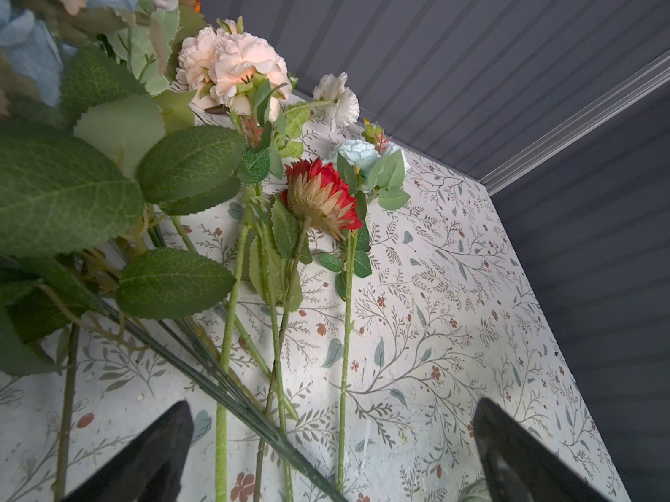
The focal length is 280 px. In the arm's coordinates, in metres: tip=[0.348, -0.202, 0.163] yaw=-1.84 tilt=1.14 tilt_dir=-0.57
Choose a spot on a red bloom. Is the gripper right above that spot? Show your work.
Red bloom: at (320, 201)
Going straight down, the gripper lands at: (223, 436)
Error right in the image: about 0.047 m
Error up in the image: about 0.185 m
Image right, in the arm's axes = (cos(yaw), sin(yaw)) = (cos(-1.84), sin(-1.84)) = (-0.266, -0.964)
Image up, in the arm's axes = (-sin(yaw), cos(yaw)) = (0.964, -0.266)
Move = error right * image right + error up * image up = 0.047 * (-0.266, -0.964) + 0.185 * (0.964, -0.266) = (0.166, -0.095) m
Target = tip + move = (0.348, -0.202) + (0.166, -0.095) = (0.514, -0.297) m
Distance to move = sqrt(0.166^2 + (-0.095)^2) = 0.191 m
Lined up (within 0.02 m)? 0.191 >= 0.02, so no
